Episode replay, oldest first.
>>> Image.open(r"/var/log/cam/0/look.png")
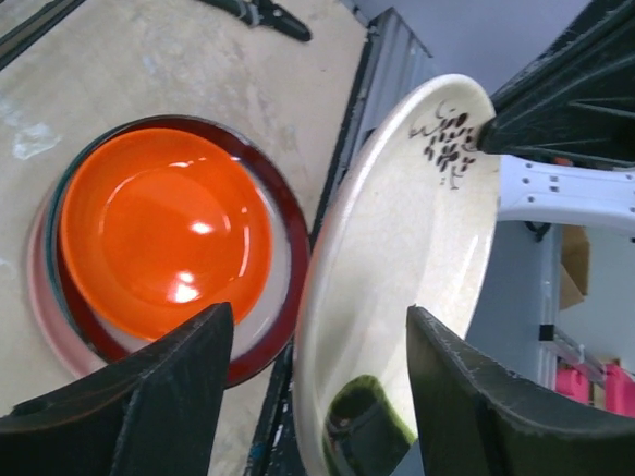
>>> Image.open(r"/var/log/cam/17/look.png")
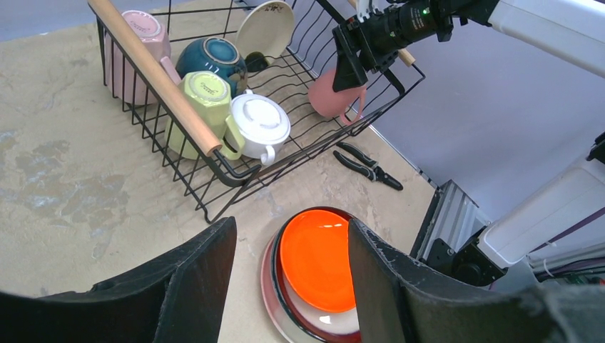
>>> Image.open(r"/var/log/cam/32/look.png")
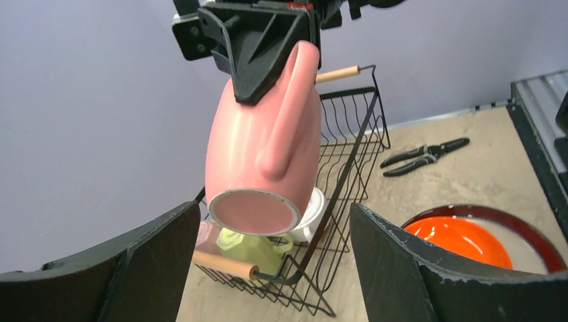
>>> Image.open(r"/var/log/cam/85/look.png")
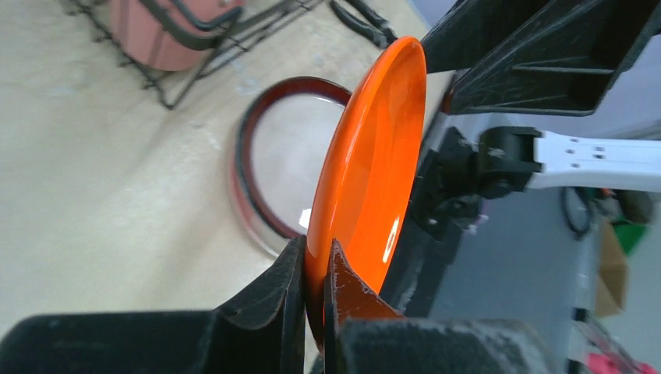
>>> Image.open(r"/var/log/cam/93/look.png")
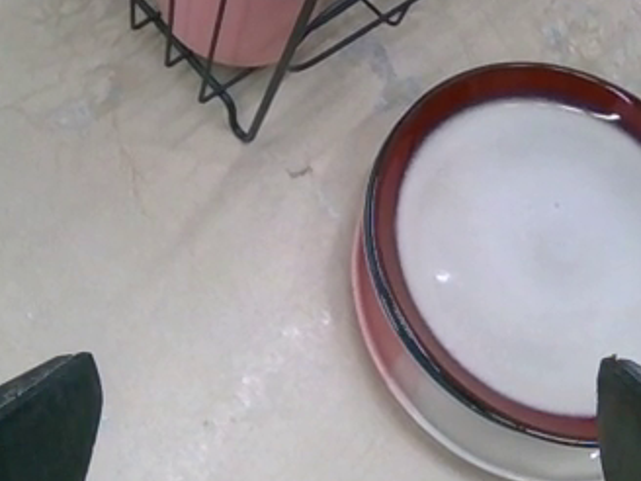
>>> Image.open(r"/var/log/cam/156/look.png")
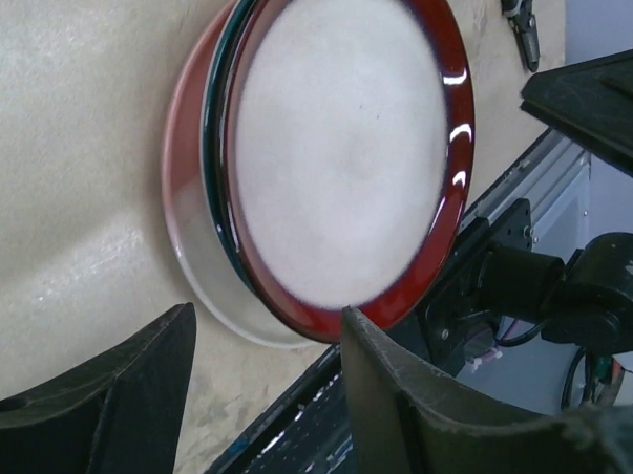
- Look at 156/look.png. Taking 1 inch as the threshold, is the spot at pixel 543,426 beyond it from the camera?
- Yes.
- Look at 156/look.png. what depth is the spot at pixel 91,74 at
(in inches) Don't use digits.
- Seven inches.
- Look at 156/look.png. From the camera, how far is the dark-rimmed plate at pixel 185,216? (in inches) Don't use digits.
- Eight inches.
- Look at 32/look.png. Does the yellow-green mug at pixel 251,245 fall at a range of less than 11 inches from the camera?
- No.
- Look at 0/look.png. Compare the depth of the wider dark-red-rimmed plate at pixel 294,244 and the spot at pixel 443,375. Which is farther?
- The wider dark-red-rimmed plate at pixel 294,244.
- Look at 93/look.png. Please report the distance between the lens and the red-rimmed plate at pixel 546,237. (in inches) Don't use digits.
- Seventeen inches.
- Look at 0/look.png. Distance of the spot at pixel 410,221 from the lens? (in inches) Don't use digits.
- Seven inches.
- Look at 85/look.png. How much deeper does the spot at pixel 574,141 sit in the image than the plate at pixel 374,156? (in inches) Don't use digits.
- Nine inches.
